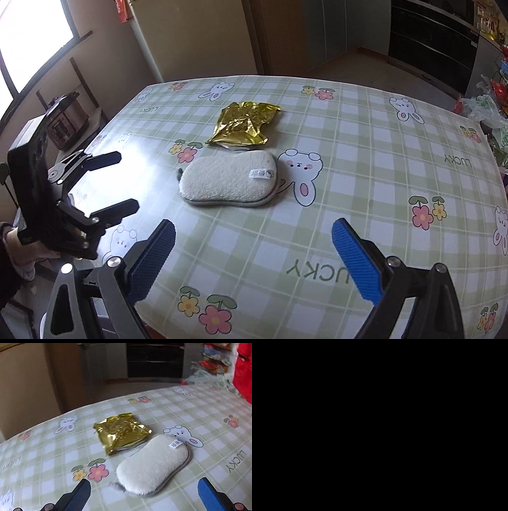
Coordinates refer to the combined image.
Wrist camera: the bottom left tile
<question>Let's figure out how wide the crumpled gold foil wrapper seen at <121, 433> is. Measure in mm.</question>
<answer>105mm.</answer>
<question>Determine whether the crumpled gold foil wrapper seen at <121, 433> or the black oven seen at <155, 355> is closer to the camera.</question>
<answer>The crumpled gold foil wrapper.</answer>
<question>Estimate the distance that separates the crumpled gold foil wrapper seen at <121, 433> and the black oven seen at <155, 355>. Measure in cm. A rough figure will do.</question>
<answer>197cm.</answer>
